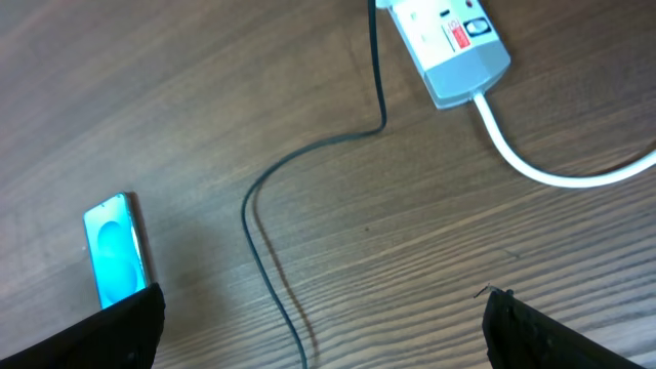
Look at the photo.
Measured along the approach axis, the fingertips are short of the phone by 250 mm.
Measured against the claw, the phone lies left.
